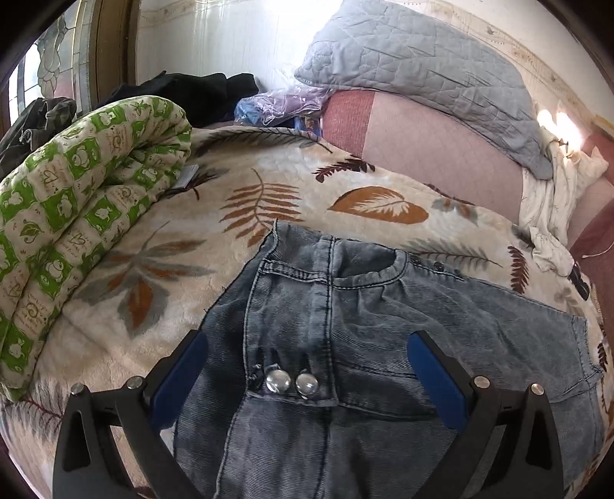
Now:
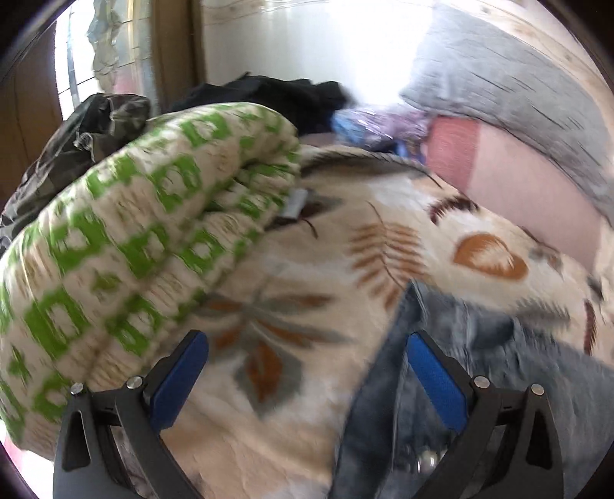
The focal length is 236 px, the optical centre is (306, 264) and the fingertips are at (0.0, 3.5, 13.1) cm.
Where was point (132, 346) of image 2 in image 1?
[47, 289]
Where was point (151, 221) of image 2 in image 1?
[64, 186]
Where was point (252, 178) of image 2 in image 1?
[148, 157]
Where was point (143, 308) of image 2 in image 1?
[57, 258]
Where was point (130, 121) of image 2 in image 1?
[58, 118]
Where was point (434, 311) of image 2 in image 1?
[295, 243]
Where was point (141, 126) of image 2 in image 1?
[65, 121]
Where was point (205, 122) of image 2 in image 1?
[108, 112]
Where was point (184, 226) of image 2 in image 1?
[88, 191]
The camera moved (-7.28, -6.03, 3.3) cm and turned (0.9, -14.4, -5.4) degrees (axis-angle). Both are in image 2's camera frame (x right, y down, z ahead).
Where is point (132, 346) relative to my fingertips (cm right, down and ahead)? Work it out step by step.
Same point in image 1: (47, 289)
Lens distortion: too large to triangulate
Estimated depth ~ 14.1 cm
Right of the camera ~ -13.8 cm
Down from the camera ~ 6.5 cm
From the fingertips = (right, down, depth) - fingertips = (-13.8, 6.5, 14.1) - (0.0, 3.5, 13.1) = (-13.8, 3.0, 1.0) cm
Between the fingers? no
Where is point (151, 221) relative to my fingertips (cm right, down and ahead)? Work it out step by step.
Same point in image 1: (64, 186)
Lens distortion: too large to triangulate
Estimated depth ~ 14.2 cm
Right of the camera ~ -11.2 cm
Down from the camera ~ -3.1 cm
From the fingertips = (right, down, depth) - fingertips = (-11.2, -3.1, 14.2) - (0.0, 3.5, 13.1) = (-11.2, -6.6, 1.1) cm
Between the fingers? no
